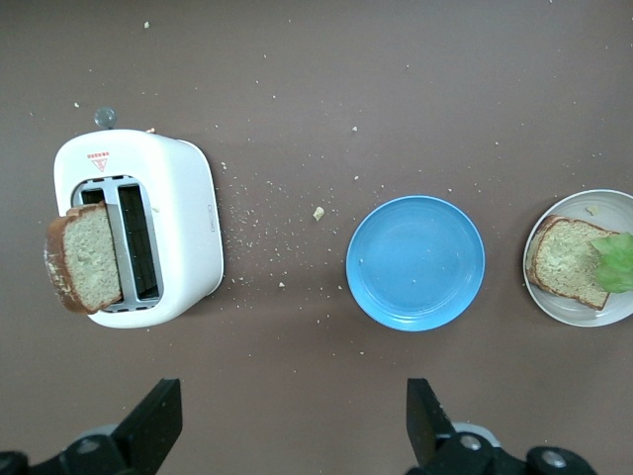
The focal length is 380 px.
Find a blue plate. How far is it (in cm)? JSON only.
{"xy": [416, 257], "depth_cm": 56.2}
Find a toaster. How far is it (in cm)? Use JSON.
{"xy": [152, 180], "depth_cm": 40.7}
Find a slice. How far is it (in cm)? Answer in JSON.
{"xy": [80, 257], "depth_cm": 37.1}
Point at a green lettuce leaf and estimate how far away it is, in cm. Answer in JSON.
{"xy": [614, 272], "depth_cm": 52.3}
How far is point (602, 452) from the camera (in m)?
0.599
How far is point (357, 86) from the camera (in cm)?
54.0
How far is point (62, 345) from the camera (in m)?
0.609
